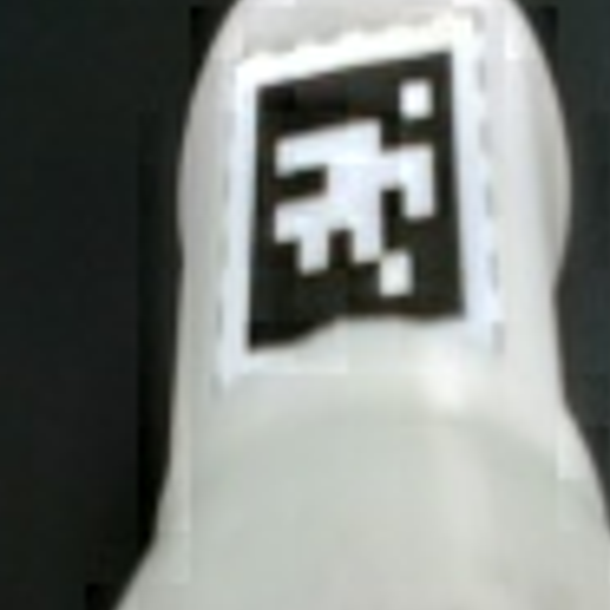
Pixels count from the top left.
(1) Which is closer to the camera if you compare the surface at (36, 357) and the surface at (180, 442)?
A: the surface at (36, 357)
B: the surface at (180, 442)
Solution: B
(2) For the surface at (567, 429) and the surface at (42, 541), whose distance to the camera is larger?
A: the surface at (567, 429)
B: the surface at (42, 541)
Solution: B
(3) The surface at (593, 350) and the surface at (521, 547): which one is nearer to the camera?
A: the surface at (521, 547)
B: the surface at (593, 350)
Solution: A
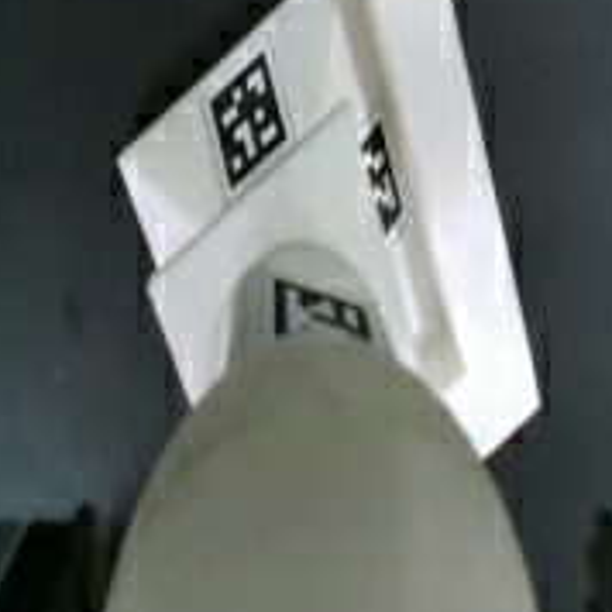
(4) Which is closer to the camera if you compare the surface at (362, 297) and the surface at (142, 173)?
A: the surface at (362, 297)
B: the surface at (142, 173)
Solution: A
(5) For the surface at (606, 245) and the surface at (142, 551), whose distance to the camera is larger?
A: the surface at (606, 245)
B: the surface at (142, 551)
Solution: A
(6) The surface at (589, 49) and the surface at (266, 452): which one is nearer to the camera?
A: the surface at (589, 49)
B: the surface at (266, 452)
Solution: B
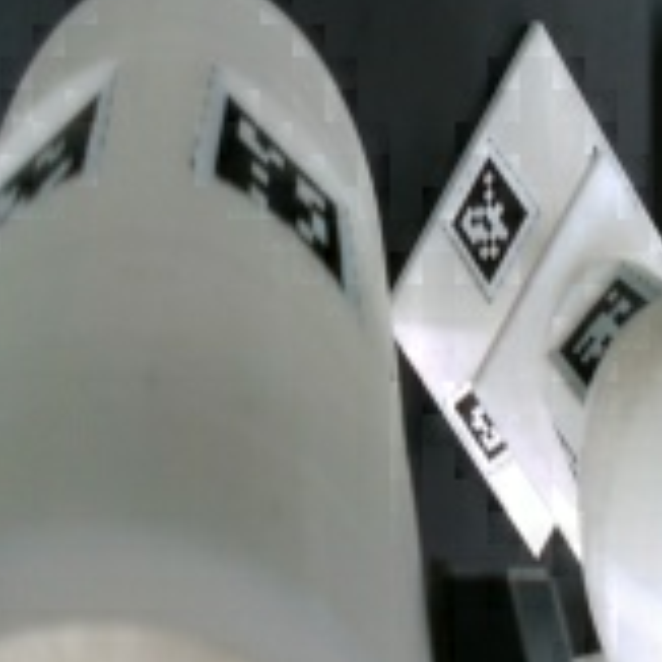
(7) Which is closer to the camera if you compare the surface at (481, 383) and the surface at (525, 221)?
A: the surface at (481, 383)
B: the surface at (525, 221)
Solution: A
(8) For the surface at (517, 103) and the surface at (647, 542), whose distance to the camera is larger?
A: the surface at (517, 103)
B: the surface at (647, 542)
Solution: A
